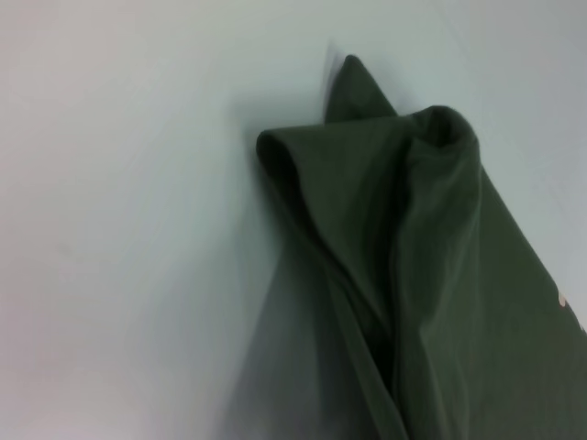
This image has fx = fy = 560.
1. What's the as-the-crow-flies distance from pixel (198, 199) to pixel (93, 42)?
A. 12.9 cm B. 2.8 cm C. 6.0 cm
C
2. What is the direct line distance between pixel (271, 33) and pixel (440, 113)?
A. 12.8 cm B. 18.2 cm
A
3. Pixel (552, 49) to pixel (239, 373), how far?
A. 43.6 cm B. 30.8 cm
A
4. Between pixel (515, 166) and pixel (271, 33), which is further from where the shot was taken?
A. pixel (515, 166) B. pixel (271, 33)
A
